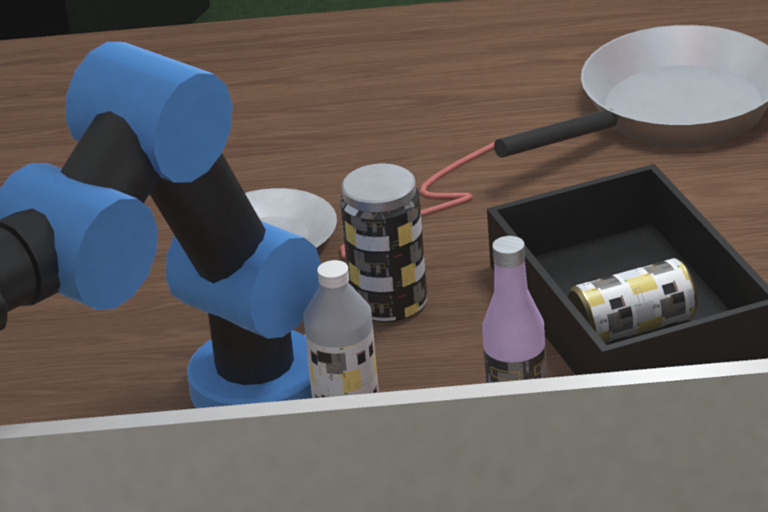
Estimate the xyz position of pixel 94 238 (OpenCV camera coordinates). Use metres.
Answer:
(-0.258, -0.016, 2.402)

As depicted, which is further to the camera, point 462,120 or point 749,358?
point 462,120

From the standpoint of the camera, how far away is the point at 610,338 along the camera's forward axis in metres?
2.792

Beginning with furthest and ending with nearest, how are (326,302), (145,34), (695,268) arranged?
(145,34) > (695,268) > (326,302)

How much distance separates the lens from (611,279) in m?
2.799

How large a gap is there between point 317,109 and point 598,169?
0.376 metres

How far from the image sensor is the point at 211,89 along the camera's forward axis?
8.210ft

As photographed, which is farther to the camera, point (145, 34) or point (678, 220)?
point (145, 34)

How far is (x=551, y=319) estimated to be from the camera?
2.807 metres

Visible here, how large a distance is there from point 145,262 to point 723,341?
62.6 cm

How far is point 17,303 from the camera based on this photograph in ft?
7.869

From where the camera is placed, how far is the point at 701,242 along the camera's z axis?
9.448ft

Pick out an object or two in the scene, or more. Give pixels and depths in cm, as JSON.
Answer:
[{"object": "jar", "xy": [384, 240], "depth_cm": 282.2}, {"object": "can", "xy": [637, 300], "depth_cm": 278.5}]

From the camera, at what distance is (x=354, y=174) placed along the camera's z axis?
9.345ft

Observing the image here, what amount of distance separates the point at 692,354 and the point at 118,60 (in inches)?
26.01

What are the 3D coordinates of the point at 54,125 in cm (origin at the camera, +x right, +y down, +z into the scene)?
(-40.2, -15.9, 329.4)

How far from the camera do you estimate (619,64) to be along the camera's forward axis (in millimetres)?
3275

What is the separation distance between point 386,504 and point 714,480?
0.301 metres
